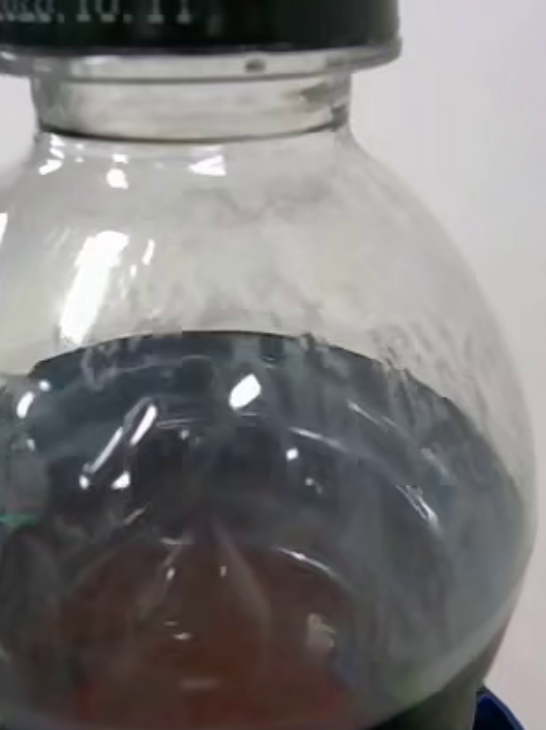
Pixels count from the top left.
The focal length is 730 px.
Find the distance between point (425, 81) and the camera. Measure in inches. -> 12.5 in
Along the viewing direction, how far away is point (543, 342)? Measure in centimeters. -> 31.3 cm
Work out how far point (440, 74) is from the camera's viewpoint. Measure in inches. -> 12.3 in
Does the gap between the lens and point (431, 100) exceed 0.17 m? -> yes
